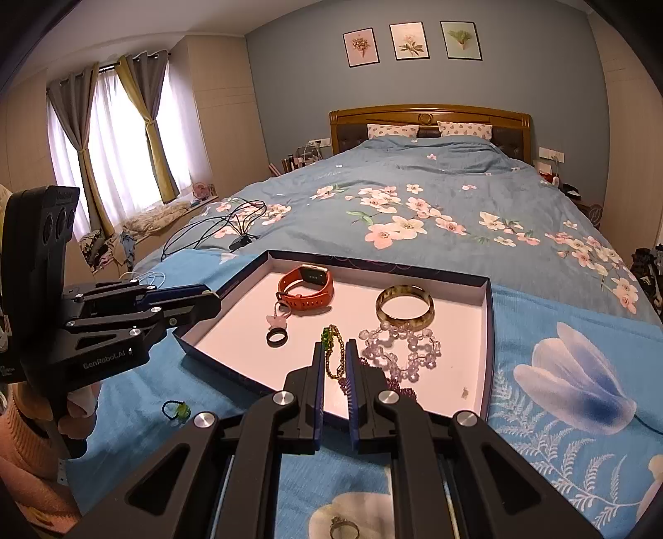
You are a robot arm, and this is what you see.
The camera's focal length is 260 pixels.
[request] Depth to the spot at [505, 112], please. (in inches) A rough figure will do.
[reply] Around 51 in.
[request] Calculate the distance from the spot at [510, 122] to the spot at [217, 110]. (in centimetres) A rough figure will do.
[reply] Best guess: 267 cm.
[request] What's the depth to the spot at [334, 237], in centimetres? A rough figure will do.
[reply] Close to 55 cm.
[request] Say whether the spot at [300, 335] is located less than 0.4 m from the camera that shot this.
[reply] Yes
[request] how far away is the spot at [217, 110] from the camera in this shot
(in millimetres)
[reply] Close to 1917 mm.
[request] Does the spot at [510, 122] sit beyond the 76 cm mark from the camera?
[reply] Yes
